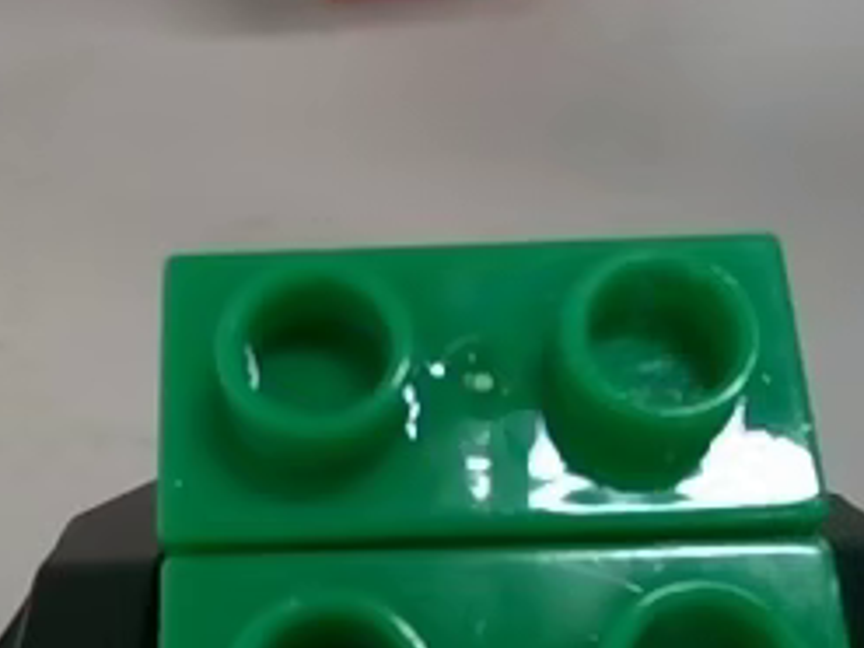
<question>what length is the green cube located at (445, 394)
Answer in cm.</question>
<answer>3.5 centimetres</answer>
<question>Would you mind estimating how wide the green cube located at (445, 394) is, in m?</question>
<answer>0.016 metres</answer>
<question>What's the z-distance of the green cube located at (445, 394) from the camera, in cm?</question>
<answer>7.5 centimetres</answer>
